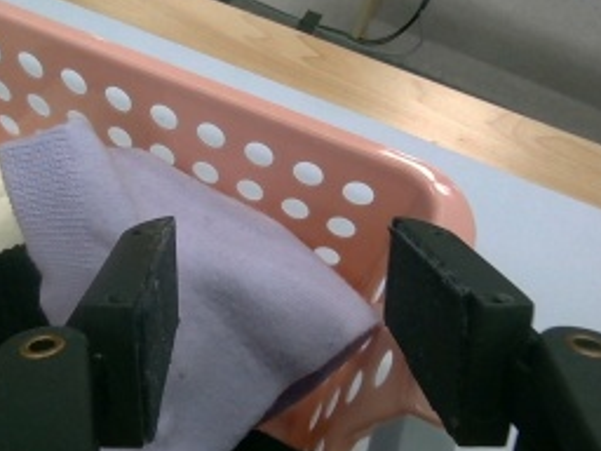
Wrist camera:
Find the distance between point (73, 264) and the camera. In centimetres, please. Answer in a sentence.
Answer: The range from the camera to point (73, 264) is 11.5 centimetres.
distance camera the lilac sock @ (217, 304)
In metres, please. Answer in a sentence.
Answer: The lilac sock @ (217, 304) has a depth from the camera of 0.118 metres.
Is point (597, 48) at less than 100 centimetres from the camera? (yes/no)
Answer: No.
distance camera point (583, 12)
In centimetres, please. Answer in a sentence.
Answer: From where the picture was taken, point (583, 12) is about 182.2 centimetres away.
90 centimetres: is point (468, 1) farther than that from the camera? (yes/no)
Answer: Yes.
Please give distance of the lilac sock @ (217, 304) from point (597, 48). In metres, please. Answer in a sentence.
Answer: Measured in 3D, the distance from the lilac sock @ (217, 304) to point (597, 48) is 1.933 metres.
